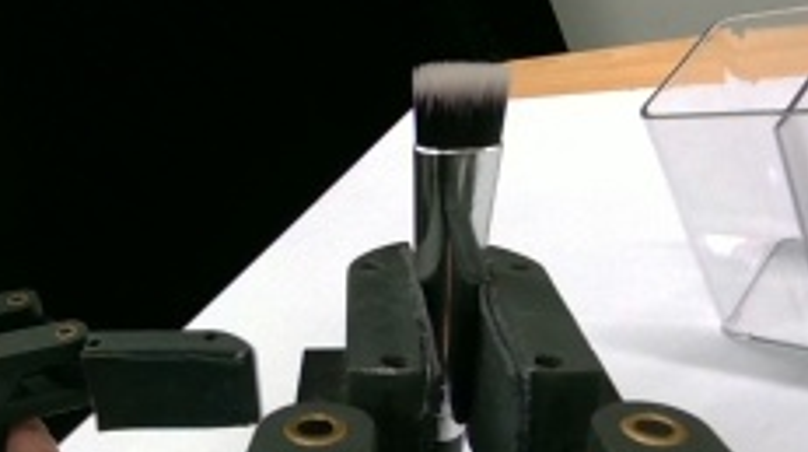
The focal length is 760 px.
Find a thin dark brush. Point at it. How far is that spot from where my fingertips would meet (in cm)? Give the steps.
Where the fingertips would meet: at (435, 321), depth ≈ 11.2 cm
Thin dark brush: at (463, 89), depth ≈ 9.1 cm
Forward = object depth − fingertip depth = 9.1 − 11.2 = -2.1 cm
Right of the fingertips ≈ 0.2 cm
Down from the fingertips ≈ -2.9 cm
Distance = √(forward² + right² + down²) = √((-2.1)² + 0.2² + (-2.9)²) = 3.6 cm
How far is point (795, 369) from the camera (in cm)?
26.1
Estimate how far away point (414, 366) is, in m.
0.080
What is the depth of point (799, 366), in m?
0.261
